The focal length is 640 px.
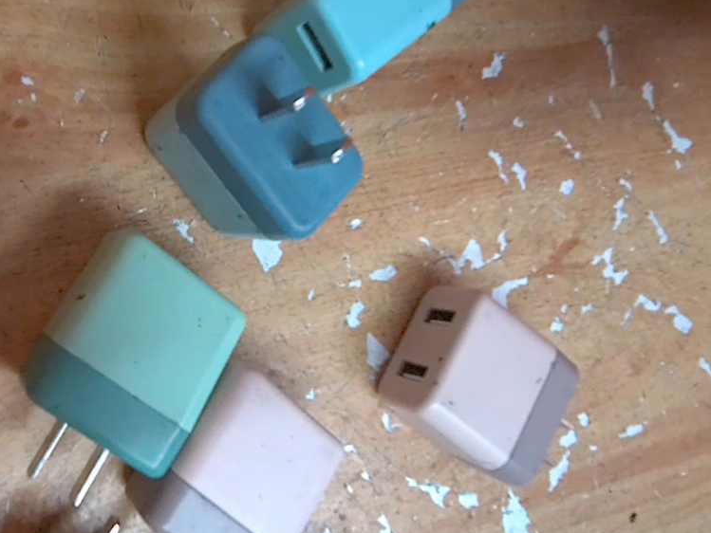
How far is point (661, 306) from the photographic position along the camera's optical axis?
28.9 centimetres

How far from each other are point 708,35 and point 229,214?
22.4cm

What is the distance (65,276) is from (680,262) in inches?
9.32

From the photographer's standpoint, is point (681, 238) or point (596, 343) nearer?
point (596, 343)

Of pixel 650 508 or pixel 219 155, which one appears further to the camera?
pixel 650 508

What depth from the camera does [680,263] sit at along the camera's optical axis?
0.294 m

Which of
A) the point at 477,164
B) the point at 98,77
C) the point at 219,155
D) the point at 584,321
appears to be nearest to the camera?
the point at 219,155

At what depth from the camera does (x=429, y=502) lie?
0.755ft

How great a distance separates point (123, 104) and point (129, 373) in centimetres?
7.0

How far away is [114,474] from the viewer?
0.548 feet

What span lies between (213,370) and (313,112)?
6.3cm

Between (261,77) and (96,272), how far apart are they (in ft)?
0.186

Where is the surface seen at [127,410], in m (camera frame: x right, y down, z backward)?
(-0.053, 0.032, -0.143)

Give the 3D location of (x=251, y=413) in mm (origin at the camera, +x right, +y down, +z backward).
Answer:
(-27, 35, -162)

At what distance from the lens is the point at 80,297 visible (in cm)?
14.0

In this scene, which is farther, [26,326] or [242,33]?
[242,33]

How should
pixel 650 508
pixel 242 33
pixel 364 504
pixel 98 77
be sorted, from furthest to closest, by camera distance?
pixel 650 508
pixel 364 504
pixel 242 33
pixel 98 77

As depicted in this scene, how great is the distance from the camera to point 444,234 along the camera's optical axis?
0.231 metres

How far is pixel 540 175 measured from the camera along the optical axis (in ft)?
0.831

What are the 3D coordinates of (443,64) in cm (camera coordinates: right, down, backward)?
(2.5, -6.2, -22.8)

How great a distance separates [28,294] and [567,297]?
190 millimetres

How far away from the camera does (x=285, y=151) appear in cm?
14.4

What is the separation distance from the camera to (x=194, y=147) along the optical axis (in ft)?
0.480
